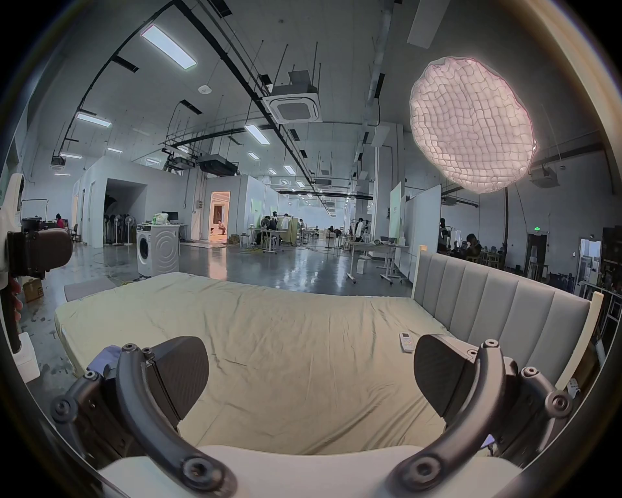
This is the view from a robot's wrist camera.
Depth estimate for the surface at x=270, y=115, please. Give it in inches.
That's 162.7 in.
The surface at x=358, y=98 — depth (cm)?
About 437.7 cm.
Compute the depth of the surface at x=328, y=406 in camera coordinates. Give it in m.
Roughly 0.358 m.
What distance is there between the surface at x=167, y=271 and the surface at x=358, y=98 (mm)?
It's about 6645 mm.
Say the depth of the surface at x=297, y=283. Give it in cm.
It's roughly 313.7 cm from the lens.
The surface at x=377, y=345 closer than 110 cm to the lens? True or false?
True.
